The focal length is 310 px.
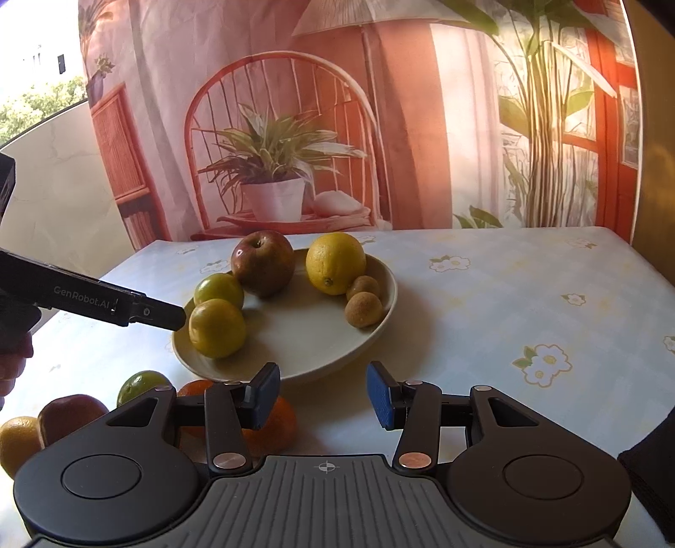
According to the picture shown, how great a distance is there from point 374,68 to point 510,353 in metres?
0.448

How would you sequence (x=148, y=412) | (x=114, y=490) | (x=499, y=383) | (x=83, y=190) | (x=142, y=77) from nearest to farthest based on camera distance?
(x=114, y=490), (x=148, y=412), (x=499, y=383), (x=142, y=77), (x=83, y=190)

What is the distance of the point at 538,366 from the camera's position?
6.84 inches

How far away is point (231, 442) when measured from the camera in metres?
0.063

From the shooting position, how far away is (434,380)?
0.190m

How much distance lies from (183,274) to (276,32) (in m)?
0.432

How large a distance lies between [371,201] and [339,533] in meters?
0.534

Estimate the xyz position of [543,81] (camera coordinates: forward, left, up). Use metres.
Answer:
(0.312, -0.342, 0.330)

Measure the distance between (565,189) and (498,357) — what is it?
0.415 meters

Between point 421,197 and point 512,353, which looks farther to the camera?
point 421,197

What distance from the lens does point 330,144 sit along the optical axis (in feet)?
1.605

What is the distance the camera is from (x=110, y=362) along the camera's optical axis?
0.876ft

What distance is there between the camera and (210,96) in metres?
0.489

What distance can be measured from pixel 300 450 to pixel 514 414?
12.8 cm

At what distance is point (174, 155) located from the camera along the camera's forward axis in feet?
1.931

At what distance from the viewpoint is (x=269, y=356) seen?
0.234 metres

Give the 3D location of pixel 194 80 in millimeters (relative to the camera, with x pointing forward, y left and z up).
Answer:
(474, 252, 418)

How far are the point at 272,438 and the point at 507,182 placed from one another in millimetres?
509

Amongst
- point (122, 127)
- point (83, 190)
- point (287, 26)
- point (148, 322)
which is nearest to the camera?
point (148, 322)

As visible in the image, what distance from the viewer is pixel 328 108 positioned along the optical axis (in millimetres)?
455

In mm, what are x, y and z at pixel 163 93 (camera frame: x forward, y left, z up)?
(505, 338, 425)

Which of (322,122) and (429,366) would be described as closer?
(429,366)

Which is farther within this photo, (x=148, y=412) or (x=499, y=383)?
(x=499, y=383)
